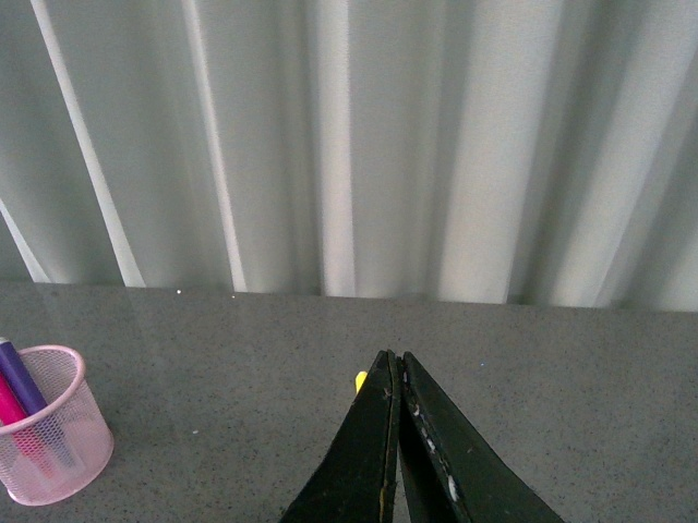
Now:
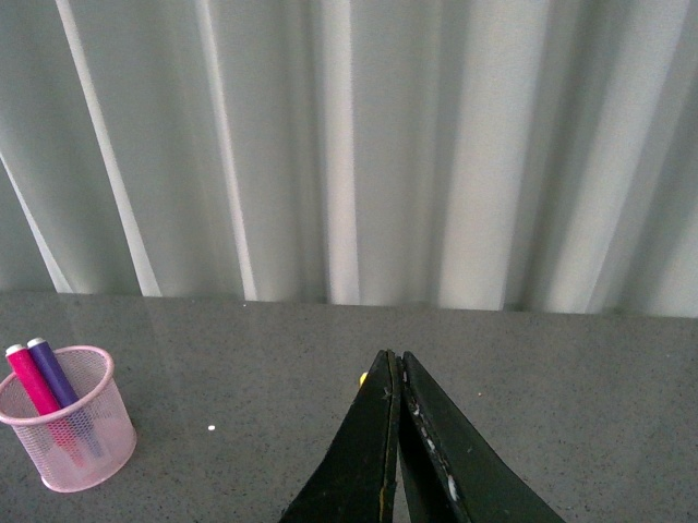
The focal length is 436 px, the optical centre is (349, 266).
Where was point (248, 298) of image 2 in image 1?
[237, 288]
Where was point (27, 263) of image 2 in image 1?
[2, 250]
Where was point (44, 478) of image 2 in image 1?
[10, 491]
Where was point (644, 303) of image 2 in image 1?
[653, 297]
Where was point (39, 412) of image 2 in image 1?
[3, 421]
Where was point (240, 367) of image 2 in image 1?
[227, 365]
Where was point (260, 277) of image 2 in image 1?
[249, 267]
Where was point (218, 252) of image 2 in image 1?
[205, 240]
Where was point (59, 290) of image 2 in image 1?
[35, 279]
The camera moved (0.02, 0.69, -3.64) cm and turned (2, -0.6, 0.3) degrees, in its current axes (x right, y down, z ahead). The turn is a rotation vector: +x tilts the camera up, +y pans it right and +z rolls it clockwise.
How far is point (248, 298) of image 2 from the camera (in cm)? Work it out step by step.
Match in image 1: (237, 288)
Lens distortion: small
With the camera's turn undone = (237, 288) rotated by (-2, 0.6, -0.3) degrees = (242, 304)
Shift in x = 242 - 248 = -6 px, too small to triangulate
Depth by eye ≈ 66.3 cm
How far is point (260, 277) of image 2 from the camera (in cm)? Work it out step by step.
Match in image 1: (249, 267)
Lens distortion: small
With the camera's turn undone = (249, 267) rotated by (-2, 0.6, -0.3) degrees = (254, 283)
Shift in x = 254 - 260 = -6 px, too small to triangulate
Depth by eye ≈ 63.6 cm
